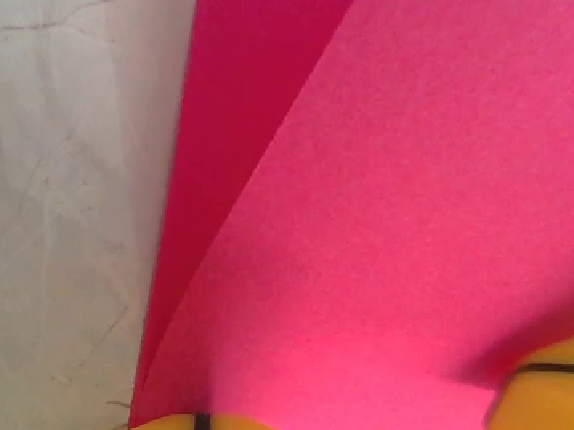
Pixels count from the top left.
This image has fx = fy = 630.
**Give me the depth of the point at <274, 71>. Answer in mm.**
75 millimetres

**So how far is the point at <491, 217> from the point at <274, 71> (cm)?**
4.9 centimetres

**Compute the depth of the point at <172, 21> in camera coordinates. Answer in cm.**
6.9 centimetres

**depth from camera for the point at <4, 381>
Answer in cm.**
7.0 centimetres

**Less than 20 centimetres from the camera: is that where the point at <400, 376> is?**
yes

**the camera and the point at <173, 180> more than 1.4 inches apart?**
yes

